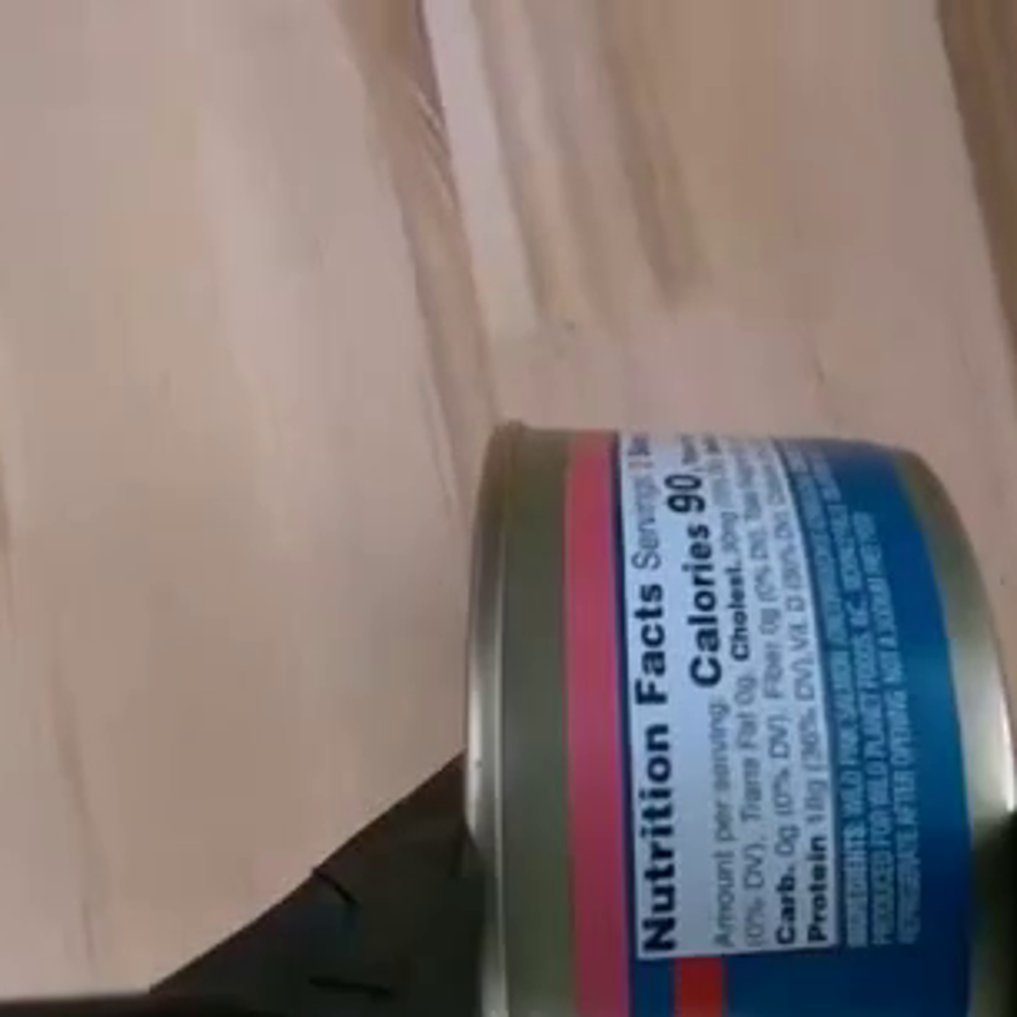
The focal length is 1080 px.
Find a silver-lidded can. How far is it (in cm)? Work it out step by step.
Position in the image: (742, 799)
Edge pixels: (470, 810), (1012, 810)
Size in the image = 1012 - 470 = 542 px
Physical size ≈ 4.2 cm
Distance = focal length × physical size / size in the image = 1080 × 4.2 / 542 = 8.4 cm
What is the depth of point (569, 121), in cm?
19.0
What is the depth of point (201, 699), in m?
0.19
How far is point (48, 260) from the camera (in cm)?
19.8
